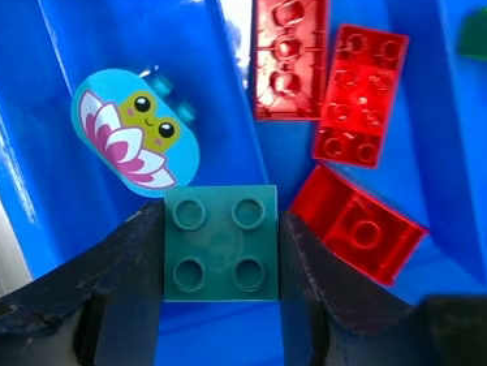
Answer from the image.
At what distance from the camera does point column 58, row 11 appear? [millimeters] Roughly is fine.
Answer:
approximately 235 millimetres
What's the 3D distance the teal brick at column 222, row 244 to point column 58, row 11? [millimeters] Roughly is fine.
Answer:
approximately 158 millimetres
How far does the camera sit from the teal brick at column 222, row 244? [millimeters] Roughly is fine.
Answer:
approximately 140 millimetres
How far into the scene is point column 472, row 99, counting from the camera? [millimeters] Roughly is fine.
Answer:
approximately 259 millimetres
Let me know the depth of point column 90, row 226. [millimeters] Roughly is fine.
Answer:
approximately 233 millimetres
